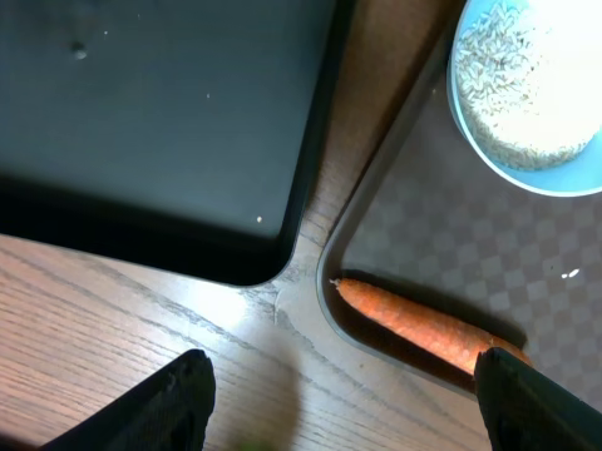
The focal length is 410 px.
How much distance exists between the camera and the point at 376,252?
0.240 metres

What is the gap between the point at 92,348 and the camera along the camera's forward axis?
0.868 ft

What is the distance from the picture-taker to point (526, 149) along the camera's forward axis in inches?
8.05

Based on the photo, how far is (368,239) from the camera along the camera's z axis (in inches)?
9.40

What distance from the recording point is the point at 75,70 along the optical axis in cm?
22.6

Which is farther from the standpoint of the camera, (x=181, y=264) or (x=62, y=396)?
(x=62, y=396)

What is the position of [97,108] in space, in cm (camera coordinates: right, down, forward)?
(-10.9, -6.3, 23.0)

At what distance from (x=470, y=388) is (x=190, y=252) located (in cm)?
18.8

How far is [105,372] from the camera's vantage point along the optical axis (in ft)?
0.879

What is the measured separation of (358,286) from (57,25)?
0.692 feet

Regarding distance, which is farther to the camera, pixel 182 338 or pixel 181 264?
pixel 182 338

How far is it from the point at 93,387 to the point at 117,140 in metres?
0.157

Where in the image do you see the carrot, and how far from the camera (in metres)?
(420, 328), 0.229 metres

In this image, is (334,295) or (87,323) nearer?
(334,295)

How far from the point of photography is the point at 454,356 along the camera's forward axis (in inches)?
8.99

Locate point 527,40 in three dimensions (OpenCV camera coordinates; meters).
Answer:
(0.118, -0.097, 0.201)

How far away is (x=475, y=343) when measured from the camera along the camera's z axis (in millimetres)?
227

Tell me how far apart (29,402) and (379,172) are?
26.3cm
